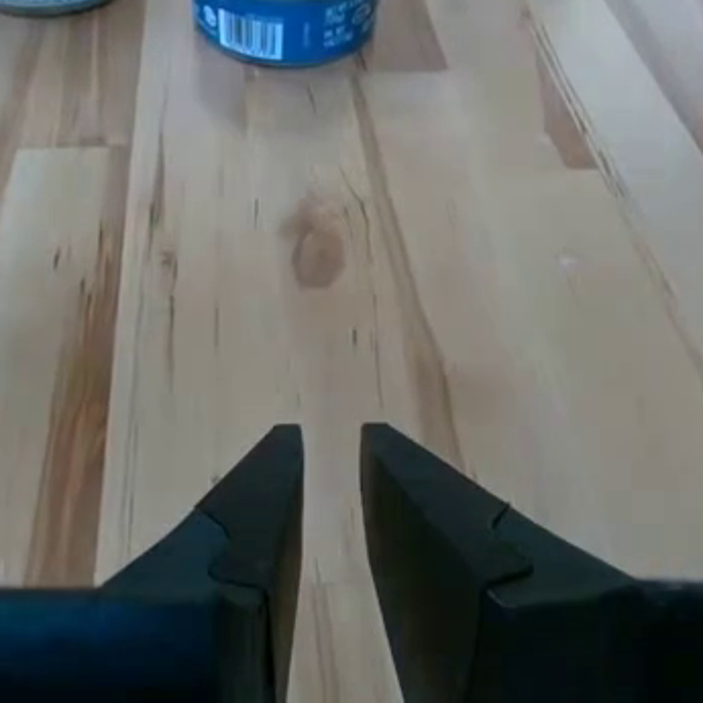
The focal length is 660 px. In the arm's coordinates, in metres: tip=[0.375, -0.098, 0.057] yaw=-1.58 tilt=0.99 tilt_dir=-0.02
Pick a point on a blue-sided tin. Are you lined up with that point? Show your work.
Blue-sided tin: pixel (284, 17)
Spot straight below the gripper: (317, 578)
Error right in the image ≈ -0.007 m
Error up in the image ≈ 0.211 m
Image right, in the arm's axes = (cos(yaw), sin(yaw)) = (cos(-1.58), sin(-1.58)) = (-0.009, -1.000)
Image up, in the arm's axes = (-sin(yaw), cos(yaw)) = (1.000, -0.009)
Move = error right × image right + error up × image up = -0.007 × (-0.009, -1.000) + 0.211 × (1.000, -0.009) = (0.211, 0.005) m
Goal = tip + move = (0.375, -0.098) + (0.211, 0.005) = (0.586, -0.093) m
Length of the move = √(0.211² + 0.005²) = 0.211 m
Lined up (within 0.02 m)? 0.211 ≥ 0.02, so no
